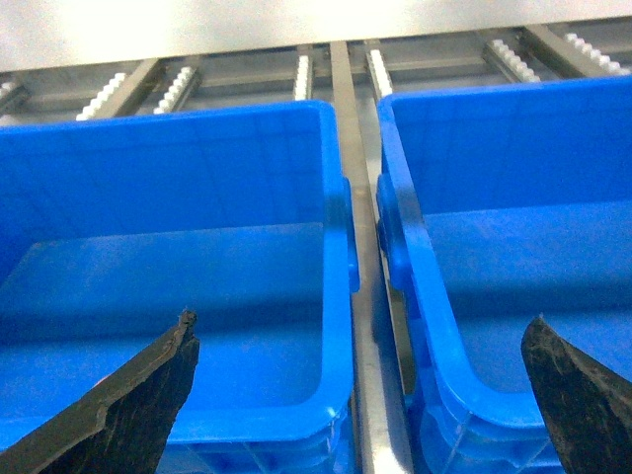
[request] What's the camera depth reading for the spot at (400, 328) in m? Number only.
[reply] 0.394
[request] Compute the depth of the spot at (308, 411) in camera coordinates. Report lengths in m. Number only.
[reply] 0.177
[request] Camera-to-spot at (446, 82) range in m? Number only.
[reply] 0.919
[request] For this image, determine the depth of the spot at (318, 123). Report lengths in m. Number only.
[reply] 0.400
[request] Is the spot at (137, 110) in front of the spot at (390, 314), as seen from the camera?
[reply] Nope
